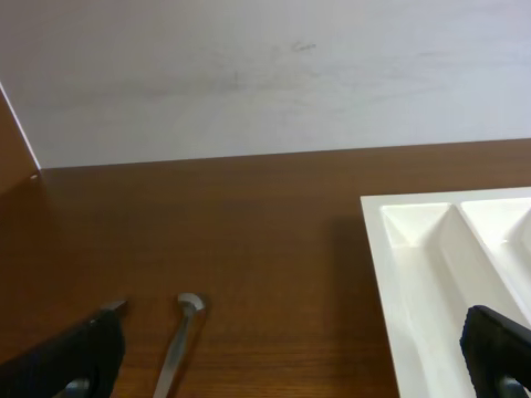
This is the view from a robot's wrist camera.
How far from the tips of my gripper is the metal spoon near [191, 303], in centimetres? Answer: 26.5
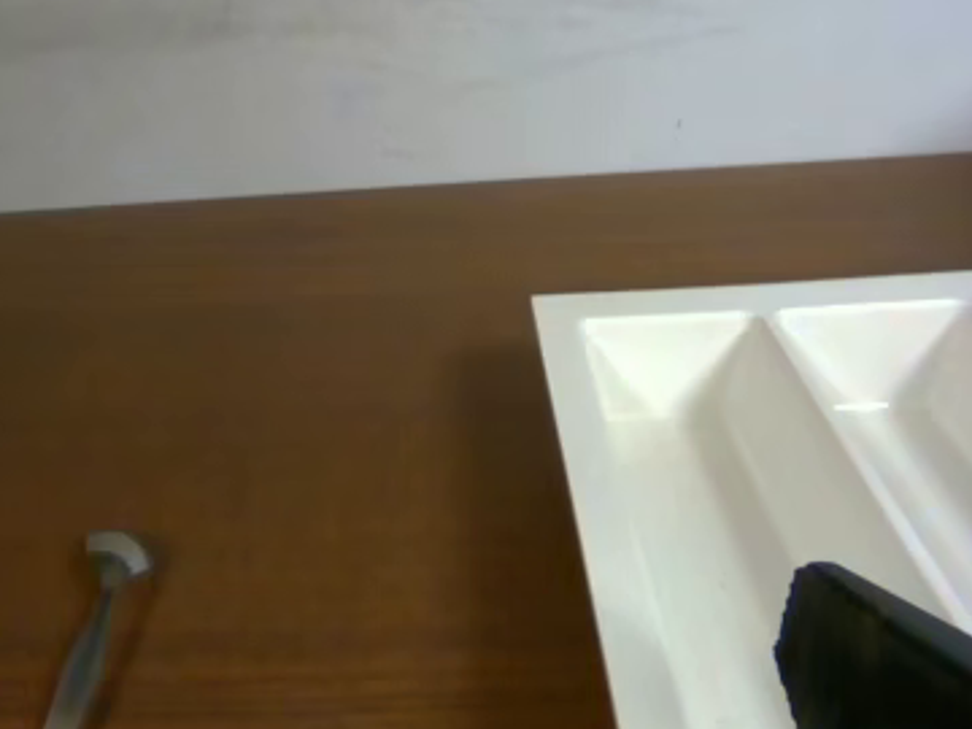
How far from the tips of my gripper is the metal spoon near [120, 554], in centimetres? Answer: 26.5
